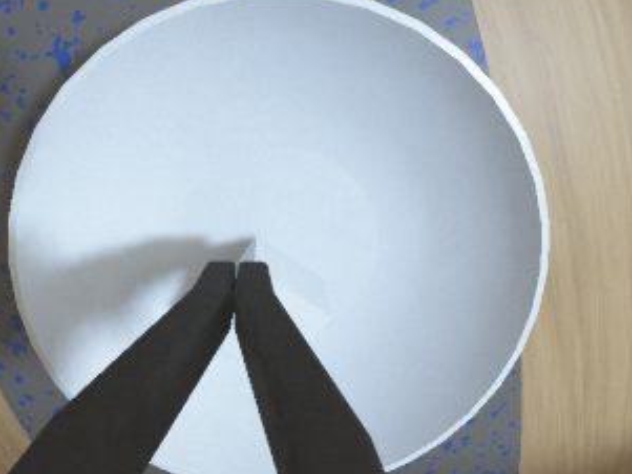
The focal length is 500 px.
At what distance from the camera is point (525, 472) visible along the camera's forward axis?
260 millimetres

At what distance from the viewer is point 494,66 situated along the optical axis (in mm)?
185

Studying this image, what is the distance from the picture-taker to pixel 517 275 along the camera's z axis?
0.172 metres

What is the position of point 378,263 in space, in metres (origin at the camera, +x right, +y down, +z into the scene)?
(0.026, 0.011, 0.203)

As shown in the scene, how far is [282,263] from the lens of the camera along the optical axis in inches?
7.32

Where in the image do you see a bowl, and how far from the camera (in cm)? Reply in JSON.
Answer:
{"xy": [299, 170], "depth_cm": 18.8}

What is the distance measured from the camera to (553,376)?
0.237m

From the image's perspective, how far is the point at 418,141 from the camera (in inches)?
6.92

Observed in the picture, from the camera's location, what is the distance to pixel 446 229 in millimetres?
189

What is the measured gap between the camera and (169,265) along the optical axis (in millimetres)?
195
